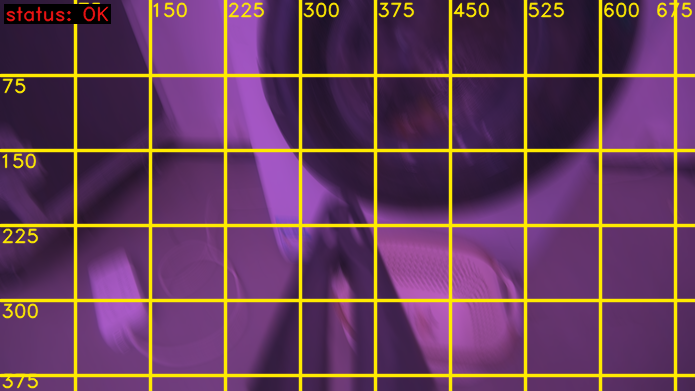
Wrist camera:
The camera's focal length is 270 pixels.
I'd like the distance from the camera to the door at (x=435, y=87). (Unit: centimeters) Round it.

It's 44 centimeters away.

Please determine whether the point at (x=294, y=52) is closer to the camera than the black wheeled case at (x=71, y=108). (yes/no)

yes

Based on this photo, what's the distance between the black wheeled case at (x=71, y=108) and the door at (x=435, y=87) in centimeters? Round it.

I'd say 95 centimeters.

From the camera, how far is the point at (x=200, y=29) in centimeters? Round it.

The depth is 91 centimeters.

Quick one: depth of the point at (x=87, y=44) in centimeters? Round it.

It's roughly 73 centimeters from the lens.

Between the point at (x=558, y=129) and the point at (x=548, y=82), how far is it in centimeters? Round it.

Close to 7 centimeters.

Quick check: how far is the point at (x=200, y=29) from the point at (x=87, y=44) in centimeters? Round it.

Approximately 33 centimeters.

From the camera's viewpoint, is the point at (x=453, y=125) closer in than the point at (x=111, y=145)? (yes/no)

yes

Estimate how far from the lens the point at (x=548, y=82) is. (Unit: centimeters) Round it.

I'd estimate 36 centimeters.

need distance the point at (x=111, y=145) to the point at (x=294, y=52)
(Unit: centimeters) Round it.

I'd say 84 centimeters.

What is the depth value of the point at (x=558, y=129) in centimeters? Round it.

Somewhere near 39 centimeters.

